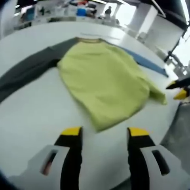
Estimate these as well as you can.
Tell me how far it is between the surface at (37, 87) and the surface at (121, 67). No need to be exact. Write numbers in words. Twenty-two centimetres
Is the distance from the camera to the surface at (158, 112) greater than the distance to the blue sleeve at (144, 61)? No
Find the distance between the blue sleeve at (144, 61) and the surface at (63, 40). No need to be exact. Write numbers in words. Forty-one centimetres
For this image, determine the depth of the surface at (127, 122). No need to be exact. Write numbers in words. Fifteen centimetres
